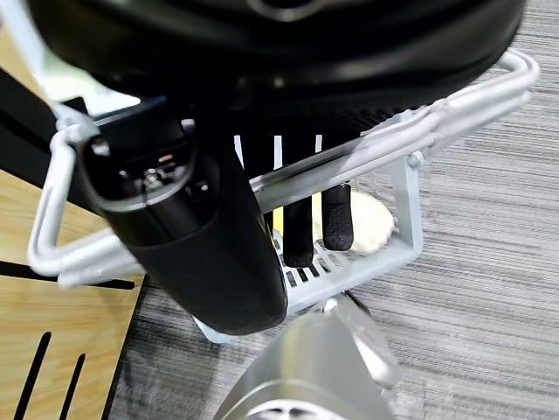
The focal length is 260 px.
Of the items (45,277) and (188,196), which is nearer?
(188,196)

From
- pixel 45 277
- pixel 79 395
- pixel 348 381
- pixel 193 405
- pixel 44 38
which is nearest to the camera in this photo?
pixel 44 38

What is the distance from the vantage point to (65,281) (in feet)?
0.426

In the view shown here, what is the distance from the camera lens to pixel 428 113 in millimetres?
107

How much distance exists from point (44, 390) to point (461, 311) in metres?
0.788

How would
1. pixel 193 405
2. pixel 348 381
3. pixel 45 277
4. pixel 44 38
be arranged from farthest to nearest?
1. pixel 193 405
2. pixel 45 277
3. pixel 348 381
4. pixel 44 38

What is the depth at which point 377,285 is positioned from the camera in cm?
63.2

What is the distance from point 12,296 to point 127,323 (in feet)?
0.862

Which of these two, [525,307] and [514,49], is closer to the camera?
[525,307]

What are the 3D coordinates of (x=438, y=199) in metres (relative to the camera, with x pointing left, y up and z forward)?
(-0.405, 0.048, 0.682)

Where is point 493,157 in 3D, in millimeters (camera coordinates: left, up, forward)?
(-559, 157, 701)

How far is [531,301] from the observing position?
23.20 inches

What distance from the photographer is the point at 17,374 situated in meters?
0.342

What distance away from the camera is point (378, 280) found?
63.5 cm

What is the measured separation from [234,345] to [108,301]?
0.926ft

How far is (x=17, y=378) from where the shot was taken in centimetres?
34.2

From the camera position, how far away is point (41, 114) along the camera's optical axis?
0.324 m

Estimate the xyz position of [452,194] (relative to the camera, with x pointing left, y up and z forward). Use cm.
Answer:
(-43.9, 5.9, 68.2)

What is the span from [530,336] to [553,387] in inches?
4.06

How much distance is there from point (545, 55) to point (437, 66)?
114.8cm

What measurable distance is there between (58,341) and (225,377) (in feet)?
1.106

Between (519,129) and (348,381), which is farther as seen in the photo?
(519,129)

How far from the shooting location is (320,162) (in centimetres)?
9.4
